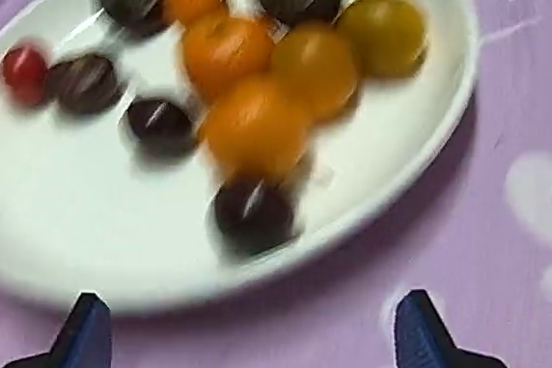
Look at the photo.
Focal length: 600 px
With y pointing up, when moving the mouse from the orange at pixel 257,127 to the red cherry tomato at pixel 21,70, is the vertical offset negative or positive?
Positive

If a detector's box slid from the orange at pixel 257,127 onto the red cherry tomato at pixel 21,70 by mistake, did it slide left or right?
Left

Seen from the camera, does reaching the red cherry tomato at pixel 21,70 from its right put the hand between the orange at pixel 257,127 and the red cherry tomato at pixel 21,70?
Yes

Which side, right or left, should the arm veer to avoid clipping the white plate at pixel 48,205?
Right

